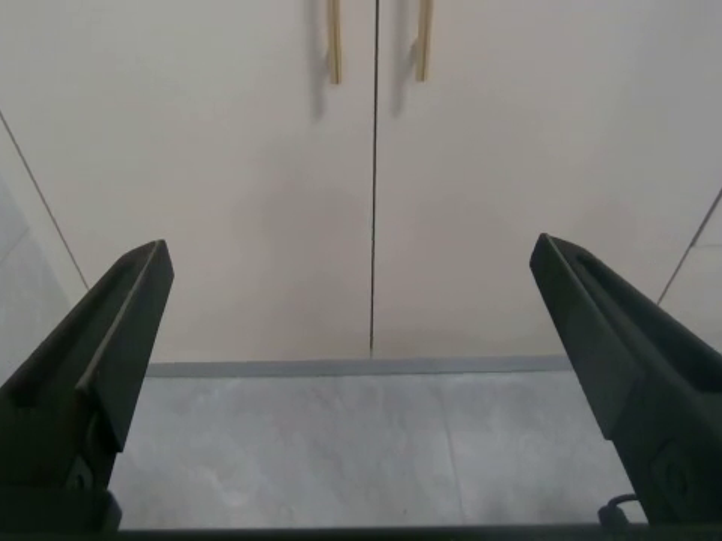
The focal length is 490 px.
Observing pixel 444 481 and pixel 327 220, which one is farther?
pixel 444 481

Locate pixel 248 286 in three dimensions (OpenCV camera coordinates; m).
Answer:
(-0.163, 0.022, 0.696)

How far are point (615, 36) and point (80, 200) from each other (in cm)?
61.1

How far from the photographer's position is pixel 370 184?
596 millimetres

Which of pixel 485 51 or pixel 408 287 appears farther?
pixel 408 287

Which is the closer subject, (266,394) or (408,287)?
(408,287)

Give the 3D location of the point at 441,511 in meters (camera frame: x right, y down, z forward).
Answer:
(0.122, 0.373, 0.765)

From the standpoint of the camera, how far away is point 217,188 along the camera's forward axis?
22.86 inches

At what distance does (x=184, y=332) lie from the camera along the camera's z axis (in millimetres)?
751

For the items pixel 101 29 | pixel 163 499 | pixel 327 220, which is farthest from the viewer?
pixel 163 499

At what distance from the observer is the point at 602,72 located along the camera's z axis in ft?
1.716

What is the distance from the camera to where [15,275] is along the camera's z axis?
21.85 inches

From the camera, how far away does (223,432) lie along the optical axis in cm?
85.1

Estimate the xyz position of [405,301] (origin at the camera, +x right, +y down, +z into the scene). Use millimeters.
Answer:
(64, 46, 747)

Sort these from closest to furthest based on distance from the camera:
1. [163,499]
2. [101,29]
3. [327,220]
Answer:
[101,29] → [327,220] → [163,499]

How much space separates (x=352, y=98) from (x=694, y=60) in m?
0.344

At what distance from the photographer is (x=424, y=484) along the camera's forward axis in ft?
2.616

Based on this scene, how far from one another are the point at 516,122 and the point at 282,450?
626 mm

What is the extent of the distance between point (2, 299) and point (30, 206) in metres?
0.120

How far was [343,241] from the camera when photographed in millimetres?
654

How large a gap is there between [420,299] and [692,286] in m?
0.397

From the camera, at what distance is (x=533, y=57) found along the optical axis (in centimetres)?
50.6

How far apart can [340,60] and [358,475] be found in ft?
2.074
